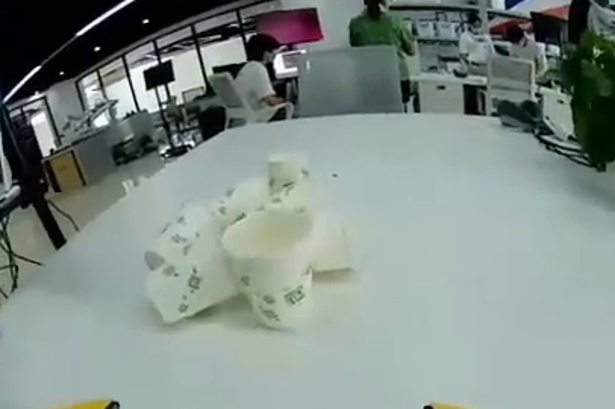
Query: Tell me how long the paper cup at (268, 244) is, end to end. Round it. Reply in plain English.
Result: About 4 in.
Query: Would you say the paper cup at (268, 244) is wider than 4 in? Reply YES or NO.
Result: NO
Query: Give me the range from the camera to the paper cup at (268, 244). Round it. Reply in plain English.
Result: Roughly 10 in from the viewpoint.
